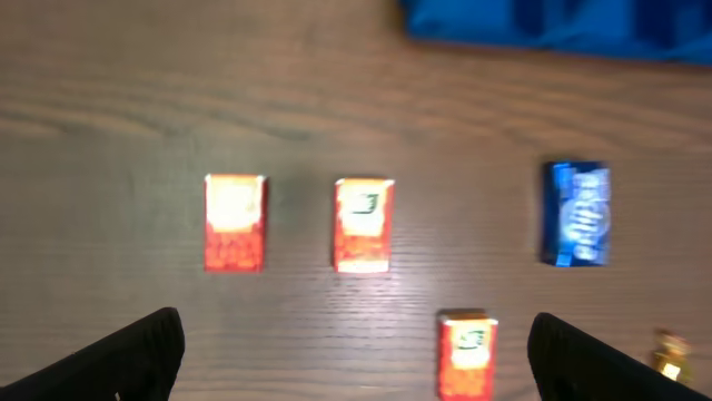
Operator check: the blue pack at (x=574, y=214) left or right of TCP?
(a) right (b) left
a
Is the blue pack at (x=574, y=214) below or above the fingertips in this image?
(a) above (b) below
a
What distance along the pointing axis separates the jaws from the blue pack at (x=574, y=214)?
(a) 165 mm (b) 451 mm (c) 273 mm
a
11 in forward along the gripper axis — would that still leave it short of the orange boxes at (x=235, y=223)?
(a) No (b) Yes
a
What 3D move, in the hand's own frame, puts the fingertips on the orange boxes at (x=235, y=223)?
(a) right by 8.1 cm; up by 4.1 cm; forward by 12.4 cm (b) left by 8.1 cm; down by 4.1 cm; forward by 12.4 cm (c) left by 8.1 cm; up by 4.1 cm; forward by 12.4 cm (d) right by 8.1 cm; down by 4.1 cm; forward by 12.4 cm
b
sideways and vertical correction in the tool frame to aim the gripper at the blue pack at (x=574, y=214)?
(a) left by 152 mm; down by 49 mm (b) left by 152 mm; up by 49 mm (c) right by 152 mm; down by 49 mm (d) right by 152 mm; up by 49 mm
c
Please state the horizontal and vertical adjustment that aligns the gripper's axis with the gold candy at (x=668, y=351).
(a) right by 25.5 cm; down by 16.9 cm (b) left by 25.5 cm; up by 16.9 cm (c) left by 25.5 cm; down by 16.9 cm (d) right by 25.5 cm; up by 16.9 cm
a
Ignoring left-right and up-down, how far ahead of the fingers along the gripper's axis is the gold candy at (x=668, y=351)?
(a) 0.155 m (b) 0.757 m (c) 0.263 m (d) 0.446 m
a
